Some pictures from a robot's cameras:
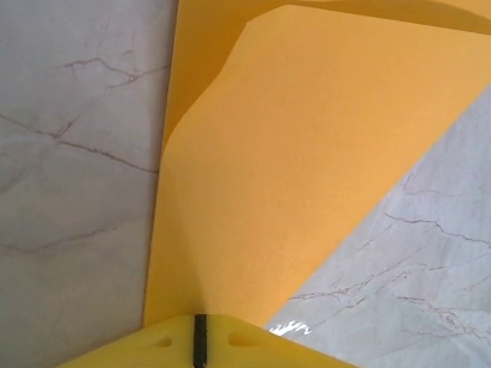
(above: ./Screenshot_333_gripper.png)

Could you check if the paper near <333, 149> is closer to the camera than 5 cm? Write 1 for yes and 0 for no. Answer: 0
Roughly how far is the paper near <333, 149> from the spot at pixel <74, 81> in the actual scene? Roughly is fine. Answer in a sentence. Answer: Going straight from the paper near <333, 149> to the spot at pixel <74, 81> covers 6 cm.
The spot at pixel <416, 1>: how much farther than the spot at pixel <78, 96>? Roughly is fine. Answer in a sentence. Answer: The extra depth of the spot at pixel <416, 1> over the spot at pixel <78, 96> is 4 cm.
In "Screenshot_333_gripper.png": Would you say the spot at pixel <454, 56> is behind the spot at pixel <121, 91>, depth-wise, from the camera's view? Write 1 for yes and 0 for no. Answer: 1
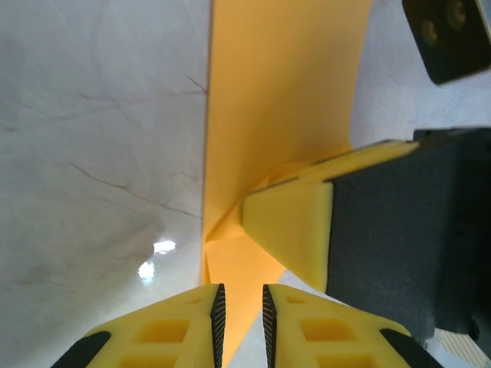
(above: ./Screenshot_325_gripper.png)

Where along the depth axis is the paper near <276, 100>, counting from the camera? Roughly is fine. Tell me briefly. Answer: The paper near <276, 100> is at a depth of 12 cm.
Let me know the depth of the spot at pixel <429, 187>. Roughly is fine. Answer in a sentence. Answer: The camera depth at the spot at pixel <429, 187> is 8 cm.
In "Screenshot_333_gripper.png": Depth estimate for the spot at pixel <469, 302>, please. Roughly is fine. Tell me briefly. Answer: The spot at pixel <469, 302> sits 18 cm from the camera.
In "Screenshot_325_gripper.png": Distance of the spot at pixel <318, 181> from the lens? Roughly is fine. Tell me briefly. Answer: The spot at pixel <318, 181> sits 9 cm from the camera.
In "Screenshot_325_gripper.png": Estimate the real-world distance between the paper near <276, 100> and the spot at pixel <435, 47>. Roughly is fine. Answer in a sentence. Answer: Measured point to point, the paper near <276, 100> and the spot at pixel <435, 47> are 6 cm apart.
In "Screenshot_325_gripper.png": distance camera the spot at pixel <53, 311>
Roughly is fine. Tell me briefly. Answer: The depth of the spot at pixel <53, 311> is 8 cm.
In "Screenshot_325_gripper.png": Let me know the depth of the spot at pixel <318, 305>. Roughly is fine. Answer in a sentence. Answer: The spot at pixel <318, 305> is at a depth of 7 cm.
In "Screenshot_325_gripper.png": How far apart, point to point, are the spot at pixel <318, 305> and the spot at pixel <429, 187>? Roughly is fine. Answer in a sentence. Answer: The spot at pixel <318, 305> and the spot at pixel <429, 187> are 4 cm apart.
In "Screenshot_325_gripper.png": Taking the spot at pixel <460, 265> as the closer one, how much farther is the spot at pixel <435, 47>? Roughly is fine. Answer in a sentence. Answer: The depth gap between the spot at pixel <460, 265> and the farther spot at pixel <435, 47> is 3 cm.
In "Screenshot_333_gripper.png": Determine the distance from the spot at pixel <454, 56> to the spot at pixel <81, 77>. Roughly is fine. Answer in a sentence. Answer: From the spot at pixel <454, 56> to the spot at pixel <81, 77> it is 9 cm.
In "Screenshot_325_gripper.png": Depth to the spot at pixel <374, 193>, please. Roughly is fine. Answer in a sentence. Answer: Judging by eye, the spot at pixel <374, 193> is 8 cm from the camera.
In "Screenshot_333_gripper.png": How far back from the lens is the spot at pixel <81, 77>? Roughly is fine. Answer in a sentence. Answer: The range from the camera to the spot at pixel <81, 77> is 6 cm.
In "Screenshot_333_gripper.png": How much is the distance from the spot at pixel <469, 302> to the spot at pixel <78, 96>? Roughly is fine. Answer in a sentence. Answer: The vector from the spot at pixel <469, 302> to the spot at pixel <78, 96> has a length of 16 cm.
